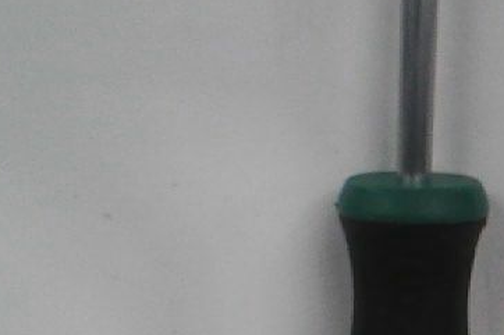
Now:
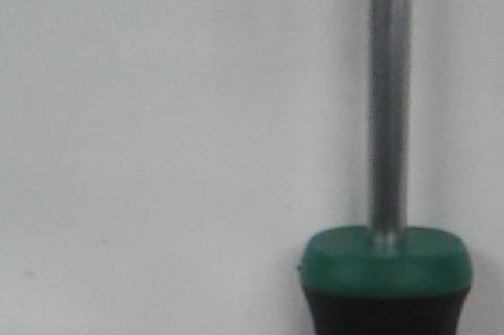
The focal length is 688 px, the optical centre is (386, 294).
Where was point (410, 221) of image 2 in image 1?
[434, 168]
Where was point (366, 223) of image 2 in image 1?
[396, 167]
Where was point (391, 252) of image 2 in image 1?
[418, 186]
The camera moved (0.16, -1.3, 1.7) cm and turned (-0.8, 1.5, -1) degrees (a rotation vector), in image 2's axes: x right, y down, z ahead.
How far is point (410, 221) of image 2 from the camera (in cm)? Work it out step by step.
Same point in image 1: (434, 168)
Lens distortion: small
Without the rotation = (434, 168) rotated by (0.8, -1.5, 1) degrees = (418, 159)
Parallax in y = 159 - 221 = -62 px
Pixels from centre = 159 - 294 = -135 px
Depth = (focal length * move down - pixels from centre * move ahead) / parallax = (688 * (-1.3) - (-135) * 1.7) / (-62) = (-894.4 - (-229.5)) / (-62) = -664.9 / (-62) = 10.7 cm
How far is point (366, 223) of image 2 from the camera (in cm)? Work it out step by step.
Same point in image 1: (396, 167)
Lens distortion: small
Without the rotation = (396, 167) rotated by (0.8, -1.5, 1) degrees = (380, 157)
Parallax in y = 157 - 223 = -66 px
Pixels from centre = 157 - 294 = -137 px
Depth = (focal length * move down - pixels from centre * move ahead) / parallax = (688 * (-1.3) - (-137) * 1.7) / (-66) = (-894.4 - (-232.9)) / (-66) = -661.5 / (-66) = 10.0 cm
